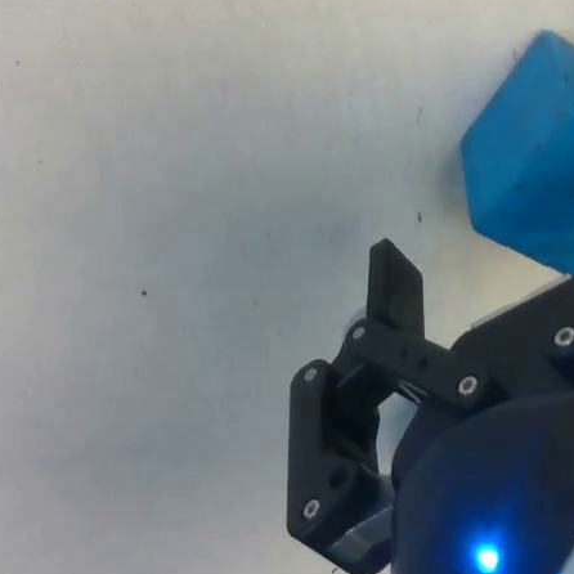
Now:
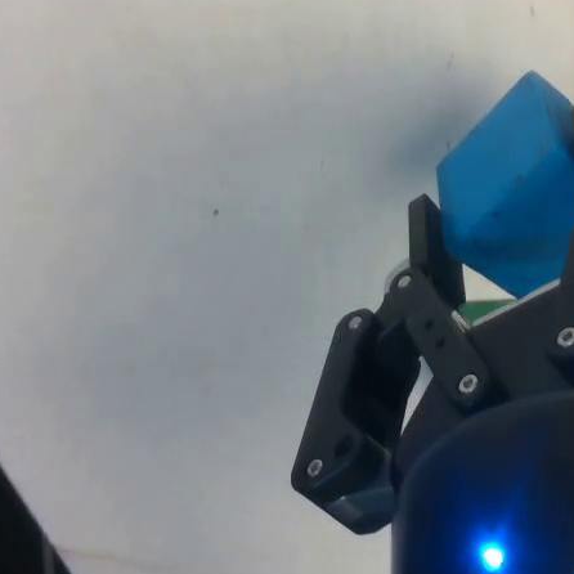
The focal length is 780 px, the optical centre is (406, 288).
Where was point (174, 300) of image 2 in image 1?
[100, 391]
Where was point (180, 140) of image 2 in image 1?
[93, 217]
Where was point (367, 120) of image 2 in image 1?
[320, 187]
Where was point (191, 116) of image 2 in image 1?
[104, 189]
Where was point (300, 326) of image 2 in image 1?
[252, 411]
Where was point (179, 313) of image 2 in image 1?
[108, 404]
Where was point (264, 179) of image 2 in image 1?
[199, 256]
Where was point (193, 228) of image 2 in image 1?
[117, 313]
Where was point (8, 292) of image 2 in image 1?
out of view
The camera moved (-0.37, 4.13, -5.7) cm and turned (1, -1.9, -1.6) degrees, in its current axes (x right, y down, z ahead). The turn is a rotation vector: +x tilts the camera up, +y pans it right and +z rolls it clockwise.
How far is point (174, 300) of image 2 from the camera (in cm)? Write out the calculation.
Same point in image 1: (100, 391)
Lens distortion: small
Corrected for the turn = (100, 391) rotated by (-1, 1.9, 1.6) degrees = (126, 395)
Parallax in y = 395 - 300 = 95 px
Pixels from centre = 395 - 288 = 107 px
Depth = (focal length * move down - pixels from centre * move ahead) / parallax = (780 * 4.13 - 107 * (-5.7)) / 95 = (3221.4 - (-609.9)) / 95 = 3831.3 / 95 = 40.3 cm
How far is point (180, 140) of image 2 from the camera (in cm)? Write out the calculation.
Same point in image 1: (93, 217)
Lens distortion: small
Corrected for the turn = (93, 217) rotated by (-1, 1.9, 1.6) degrees = (125, 223)
Parallax in y = 223 - 140 = 83 px
Pixels from centre = 223 - 288 = -65 px
Depth = (focal length * move down - pixels from centre * move ahead) / parallax = (780 * 4.13 - (-65) * (-5.7)) / 83 = (3221.4 - 370.5) / 83 = 2850.9 / 83 = 34.3 cm
